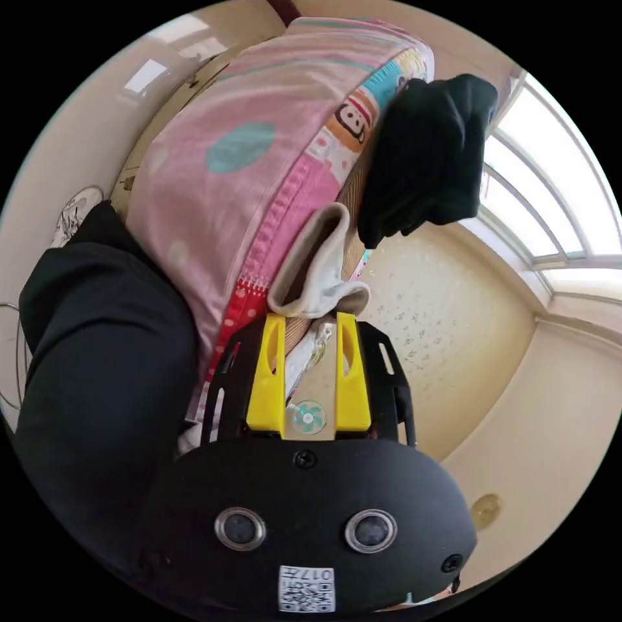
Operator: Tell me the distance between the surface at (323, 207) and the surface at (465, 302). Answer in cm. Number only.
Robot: 199.3
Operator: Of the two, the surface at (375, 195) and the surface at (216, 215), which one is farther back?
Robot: surface at (375, 195)
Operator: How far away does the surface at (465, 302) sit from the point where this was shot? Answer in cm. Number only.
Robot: 145.2
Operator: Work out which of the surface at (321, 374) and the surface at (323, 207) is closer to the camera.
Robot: surface at (323, 207)
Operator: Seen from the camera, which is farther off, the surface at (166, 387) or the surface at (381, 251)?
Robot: surface at (381, 251)
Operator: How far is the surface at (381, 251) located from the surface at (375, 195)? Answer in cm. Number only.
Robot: 145.9
